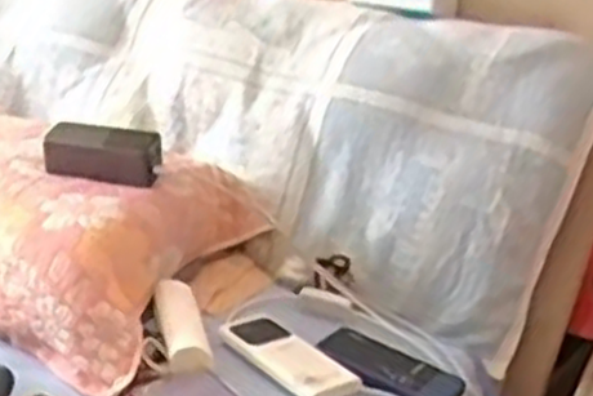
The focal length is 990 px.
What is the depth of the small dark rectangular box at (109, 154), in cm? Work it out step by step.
Edge pixels: (43, 146), (161, 161)
True size ≈ 13.6 cm
Size in the image = √((161 - 43)² + (161 - 146)²) = 119 px
Distance from the camera = focal length × true size / size in the image = 990 × 13.6 / 119 = 113.1 cm
